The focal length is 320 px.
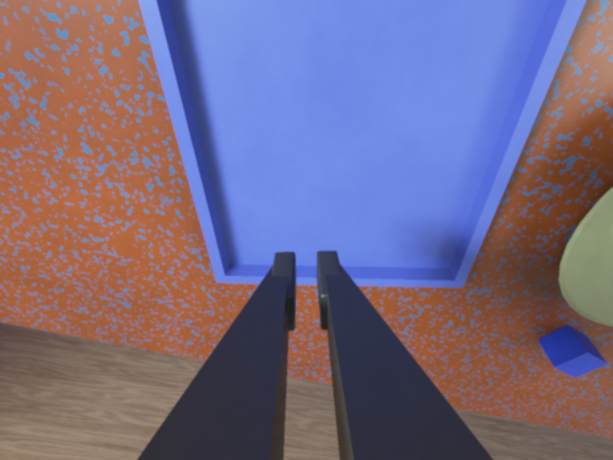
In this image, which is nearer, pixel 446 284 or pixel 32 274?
pixel 446 284

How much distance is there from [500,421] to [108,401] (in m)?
0.698

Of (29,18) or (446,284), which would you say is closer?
(29,18)

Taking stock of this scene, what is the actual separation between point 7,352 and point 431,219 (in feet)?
2.025

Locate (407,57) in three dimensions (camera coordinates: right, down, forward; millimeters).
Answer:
(44, -75, 139)

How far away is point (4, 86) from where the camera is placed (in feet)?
0.514

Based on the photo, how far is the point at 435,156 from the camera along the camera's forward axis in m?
0.167

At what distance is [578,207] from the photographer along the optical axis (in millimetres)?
186

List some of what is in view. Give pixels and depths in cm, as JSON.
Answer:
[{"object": "tray", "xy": [353, 126], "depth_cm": 15.9}, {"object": "cube", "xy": [572, 352], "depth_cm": 24.1}]

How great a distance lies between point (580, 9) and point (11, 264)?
14.16 inches

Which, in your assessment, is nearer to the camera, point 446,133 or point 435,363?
point 446,133

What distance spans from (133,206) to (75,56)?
0.084m

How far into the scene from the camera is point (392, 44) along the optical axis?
136 mm

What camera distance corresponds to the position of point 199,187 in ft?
0.562

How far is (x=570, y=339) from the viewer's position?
245 mm

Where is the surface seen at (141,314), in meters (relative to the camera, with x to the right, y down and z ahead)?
(-0.140, 0.072, 0.268)

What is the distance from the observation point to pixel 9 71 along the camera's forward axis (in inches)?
5.99

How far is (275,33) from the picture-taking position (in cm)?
13.5
